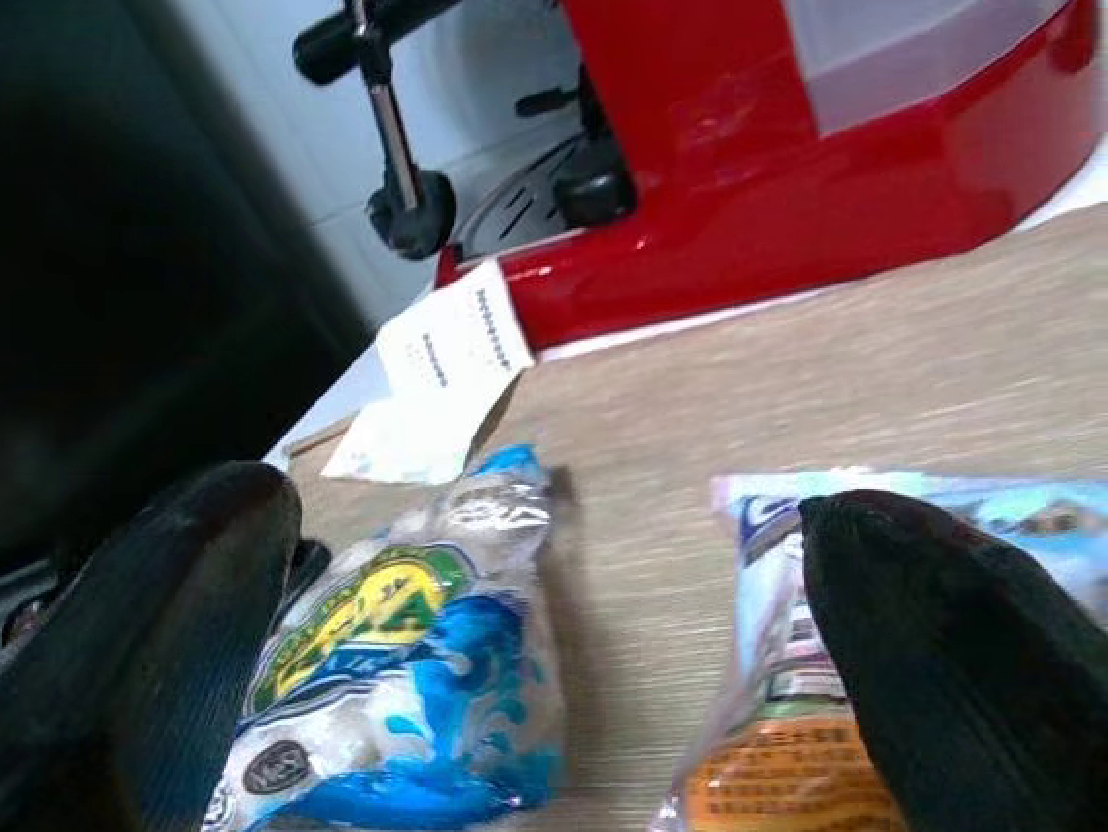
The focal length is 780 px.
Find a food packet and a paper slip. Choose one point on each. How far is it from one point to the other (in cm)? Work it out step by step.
Food packet: pixel (777, 819), depth ≈ 11.3 cm
Paper slip: pixel (452, 351), depth ≈ 35.4 cm
Gap in the image plane ≈ 10.9 cm
Depth gap = 35.4 - 11.3 = 24.1 cm
Straight-line distance = √(gap in the image plane² + depth gap²) = √(10.9² + 24.1²) = 26.5 cm
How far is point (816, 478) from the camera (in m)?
0.19
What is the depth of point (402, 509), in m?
0.29
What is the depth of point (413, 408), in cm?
34.6
